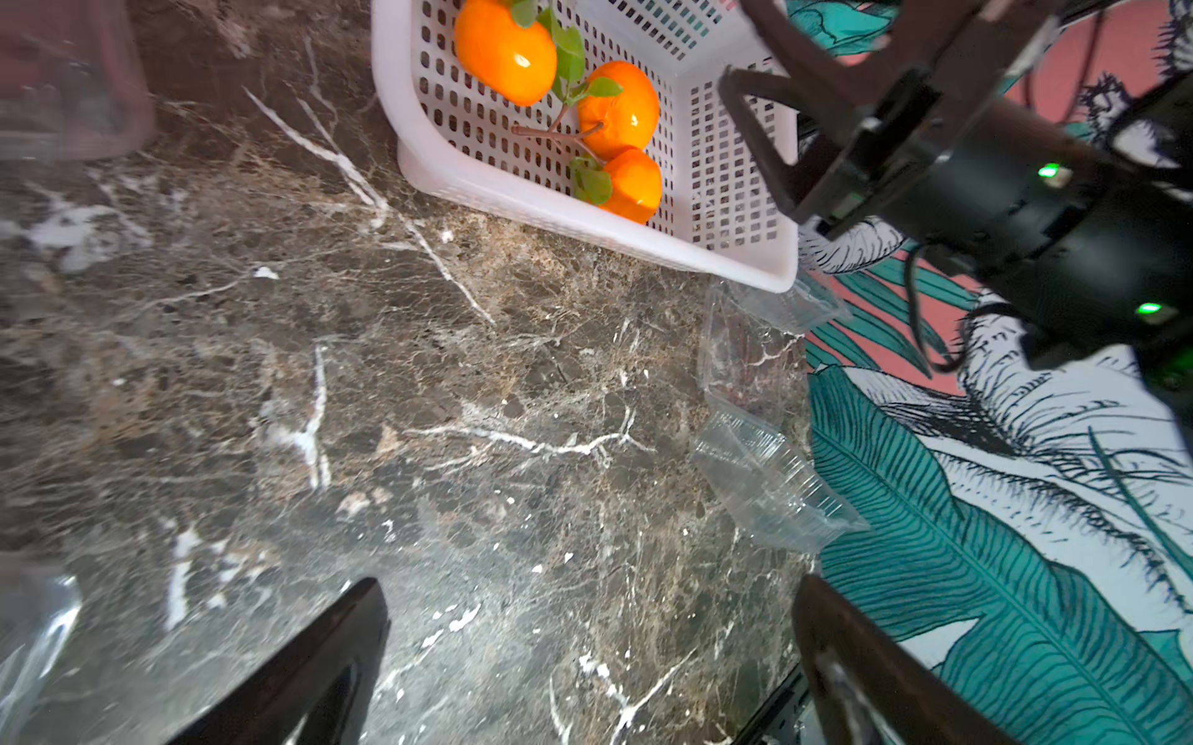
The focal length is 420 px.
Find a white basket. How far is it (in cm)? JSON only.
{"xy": [718, 228], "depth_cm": 40.9}
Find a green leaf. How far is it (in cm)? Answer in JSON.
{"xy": [1054, 668], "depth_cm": 50.7}
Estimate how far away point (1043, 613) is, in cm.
51.1
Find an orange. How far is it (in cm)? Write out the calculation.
Position in the image: (627, 112)
Opposite edges: (578, 120), (656, 95)
Size in pixels = √((656 - 578)² + (120 - 95)²) = 82 px
Physical size ≈ 6.0 cm
Depth = focal length × physical size / size in pixels = 420 × 6.0 / 82 = 30.7 cm
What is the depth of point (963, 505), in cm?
56.2
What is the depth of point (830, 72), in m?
0.159
